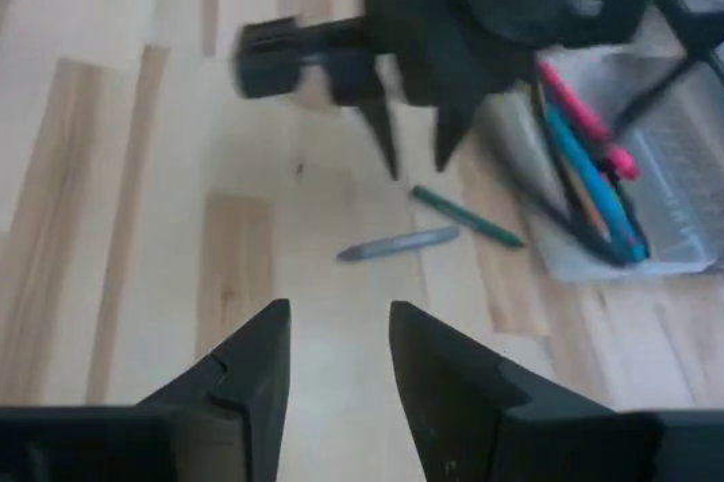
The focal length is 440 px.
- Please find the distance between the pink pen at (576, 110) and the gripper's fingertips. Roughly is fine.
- About 35 centimeters straight-line.
